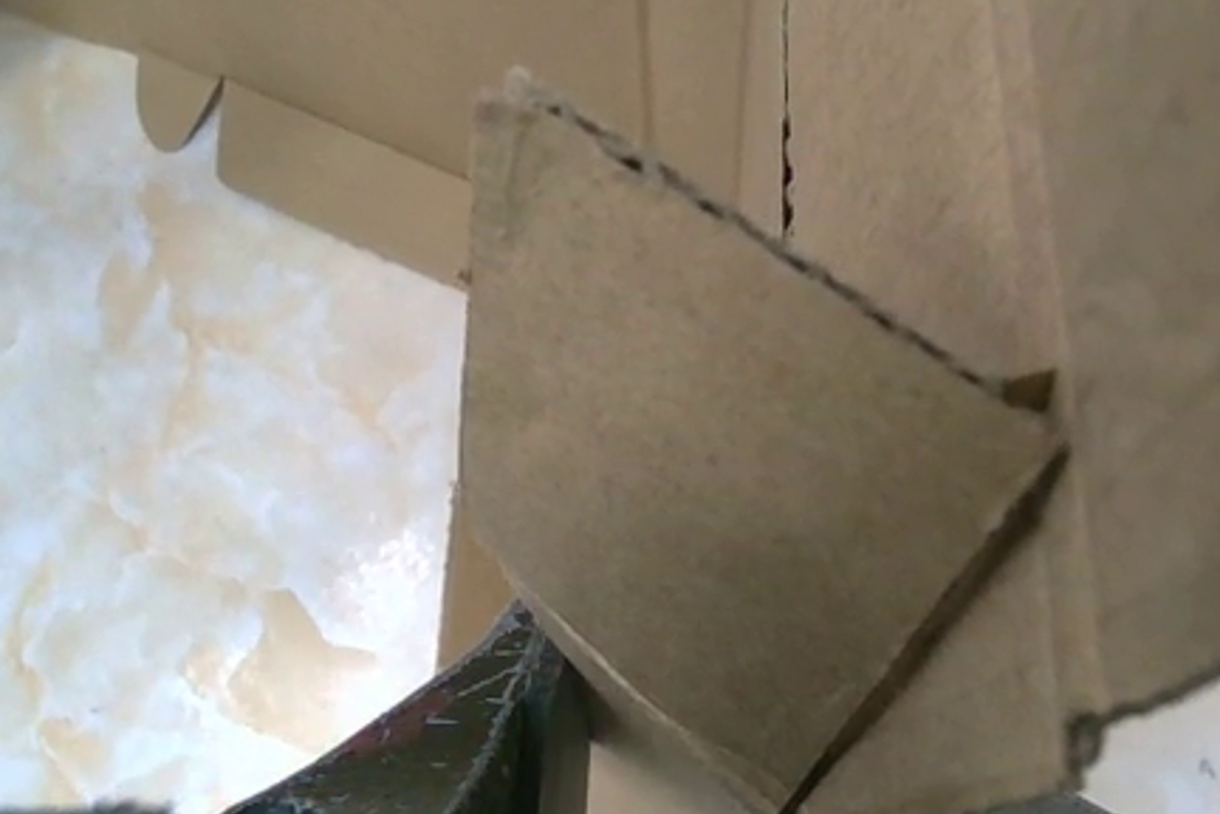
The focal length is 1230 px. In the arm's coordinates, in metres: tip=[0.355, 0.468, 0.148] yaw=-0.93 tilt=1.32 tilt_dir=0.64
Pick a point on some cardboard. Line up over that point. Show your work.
Cardboard: at (797, 433)
Where the gripper would land: (688, 581)
Error right in the picture ≈ 0.008 m
Error up in the picture ≈ -0.016 m, ignoring height (the point only appears above the landing spot because of the viewpoint)
Picture right, in the arm's axes = (cos(yaw), sin(yaw)) = (cos(-0.93), sin(-0.93)) = (0.598, -0.802)
Picture up, in the arm's axes = (-sin(yaw), cos(yaw)) = (0.802, 0.598)
Move = error right × picture right + error up × picture up = 0.008 × (0.598, -0.802) + (-0.016) × (0.802, 0.598) = (-0.008, -0.016) m
Target = tip + move = (0.355, 0.468) + (-0.008, -0.016) = (0.347, 0.452) m
Distance to move = √((-0.008)² + (-0.016)²) = 0.018 m
Lined up to begin with (within 0.02 m)? 0.018 < 0.02, so yes
